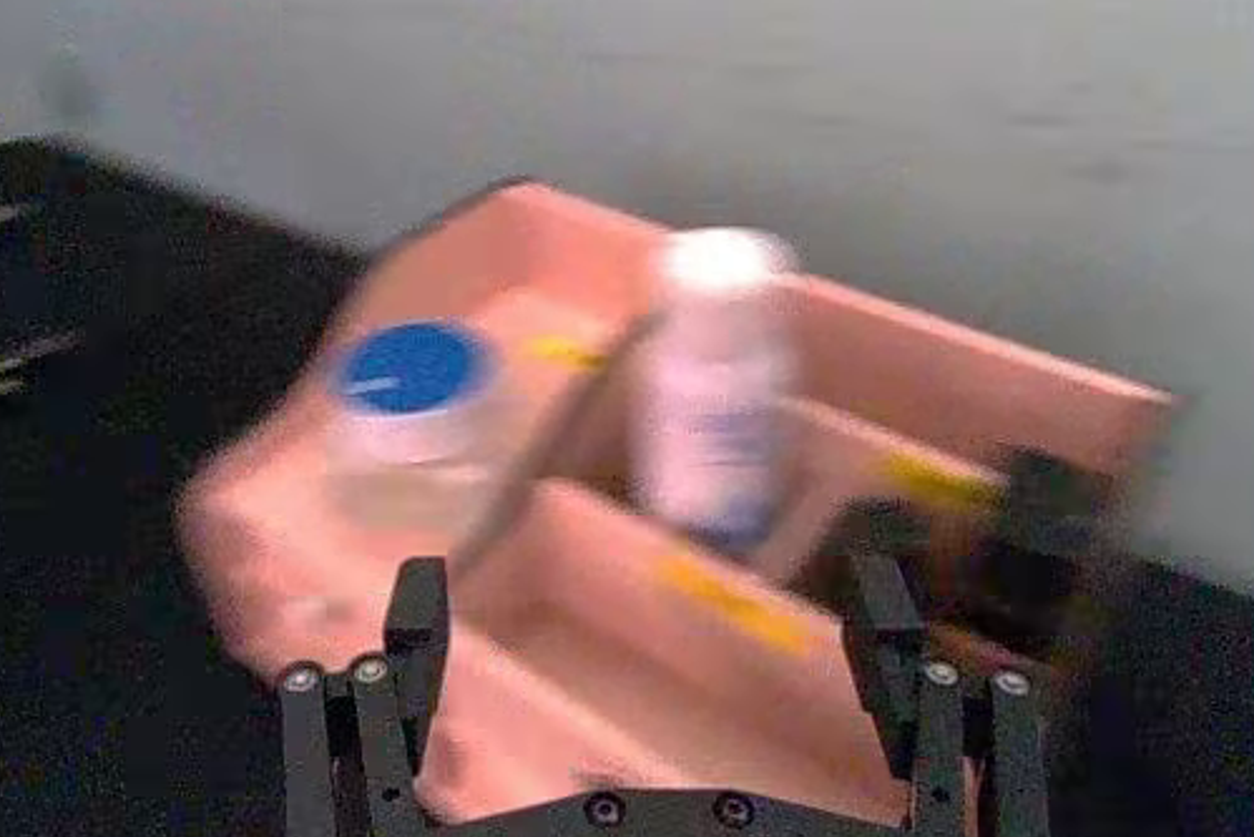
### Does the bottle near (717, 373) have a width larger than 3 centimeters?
Yes

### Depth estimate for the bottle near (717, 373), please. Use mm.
Approximately 284 millimeters

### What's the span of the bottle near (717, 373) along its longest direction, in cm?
Approximately 10.0 centimeters

